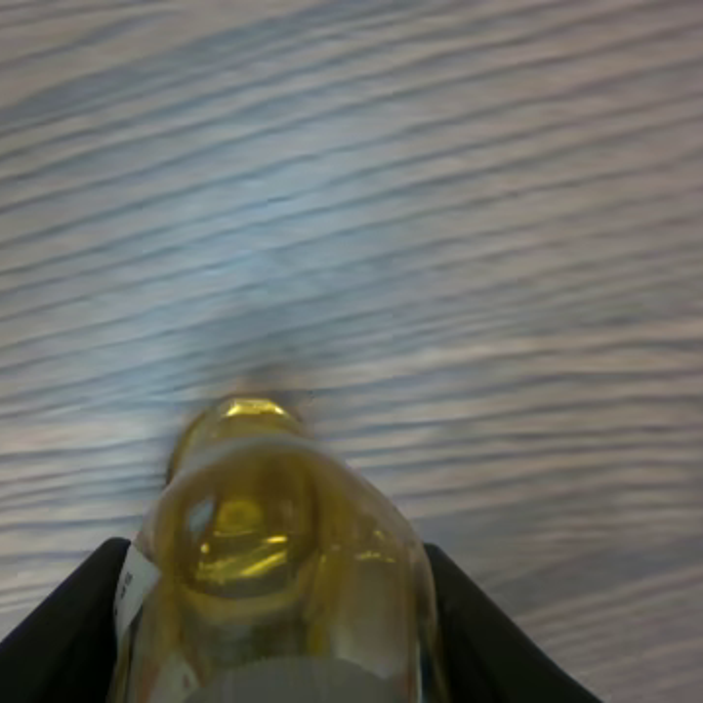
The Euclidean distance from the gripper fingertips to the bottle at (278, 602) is 1.8 centimeters.
